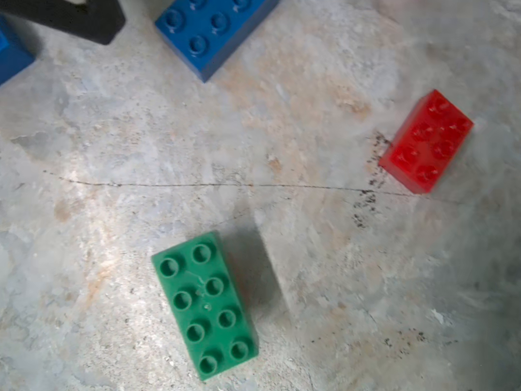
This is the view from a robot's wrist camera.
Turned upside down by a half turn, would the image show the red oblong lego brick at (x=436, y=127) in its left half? yes
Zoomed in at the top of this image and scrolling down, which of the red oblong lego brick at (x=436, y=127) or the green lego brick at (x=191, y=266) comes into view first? the red oblong lego brick
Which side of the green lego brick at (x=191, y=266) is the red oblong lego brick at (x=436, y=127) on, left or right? right
